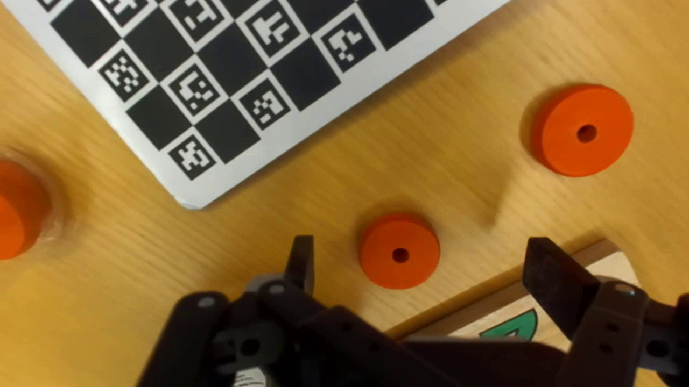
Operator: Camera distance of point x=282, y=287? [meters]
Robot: 0.115 meters
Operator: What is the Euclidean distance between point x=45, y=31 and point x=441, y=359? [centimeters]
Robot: 18.0 centimeters
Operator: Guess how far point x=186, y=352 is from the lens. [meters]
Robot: 0.089 meters
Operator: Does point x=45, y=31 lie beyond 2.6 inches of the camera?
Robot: yes
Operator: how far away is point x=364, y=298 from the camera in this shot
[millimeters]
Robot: 198 millimeters
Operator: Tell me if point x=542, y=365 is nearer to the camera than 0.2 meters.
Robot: yes
